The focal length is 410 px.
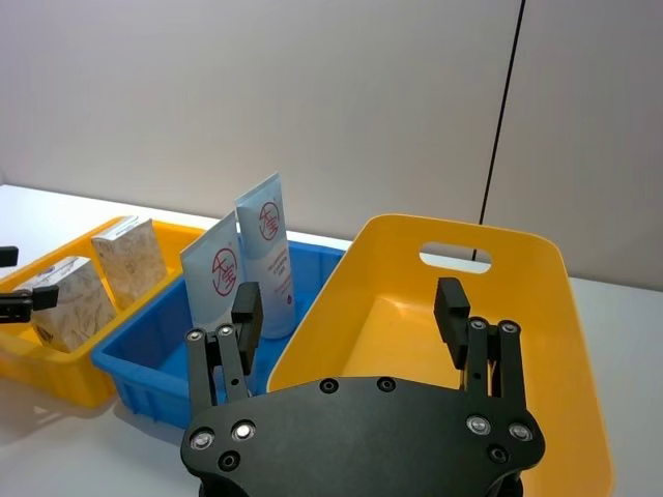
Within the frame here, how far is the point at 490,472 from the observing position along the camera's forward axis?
97 mm

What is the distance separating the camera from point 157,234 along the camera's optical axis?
1.811 feet

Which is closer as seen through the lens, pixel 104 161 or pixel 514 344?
pixel 514 344

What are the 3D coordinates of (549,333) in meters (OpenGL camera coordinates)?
(0.197, -0.080, -0.369)

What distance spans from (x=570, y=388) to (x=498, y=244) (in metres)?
0.18

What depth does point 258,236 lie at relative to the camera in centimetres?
38.3

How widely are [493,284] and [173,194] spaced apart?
1.835 feet

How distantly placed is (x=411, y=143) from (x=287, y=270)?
265mm

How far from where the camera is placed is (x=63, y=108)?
70.8 centimetres

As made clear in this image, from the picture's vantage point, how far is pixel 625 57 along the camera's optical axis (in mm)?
451

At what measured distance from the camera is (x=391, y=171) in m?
0.59

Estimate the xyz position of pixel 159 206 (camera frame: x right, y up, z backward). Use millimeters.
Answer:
(-324, 75, -755)

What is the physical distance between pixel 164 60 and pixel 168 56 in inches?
0.40

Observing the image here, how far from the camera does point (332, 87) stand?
1.835 ft

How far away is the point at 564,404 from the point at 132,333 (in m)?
0.37

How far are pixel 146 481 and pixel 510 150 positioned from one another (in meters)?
0.54

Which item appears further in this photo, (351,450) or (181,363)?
(181,363)

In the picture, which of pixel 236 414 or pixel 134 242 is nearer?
pixel 236 414

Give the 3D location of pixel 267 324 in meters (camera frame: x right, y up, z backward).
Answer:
(-0.071, -0.085, -0.442)

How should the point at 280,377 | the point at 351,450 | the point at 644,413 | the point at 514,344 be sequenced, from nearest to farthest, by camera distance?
the point at 351,450, the point at 514,344, the point at 280,377, the point at 644,413

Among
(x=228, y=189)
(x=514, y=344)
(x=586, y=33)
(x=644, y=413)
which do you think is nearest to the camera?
(x=514, y=344)

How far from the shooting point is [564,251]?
0.58 metres

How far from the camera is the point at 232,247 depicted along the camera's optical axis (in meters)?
0.33
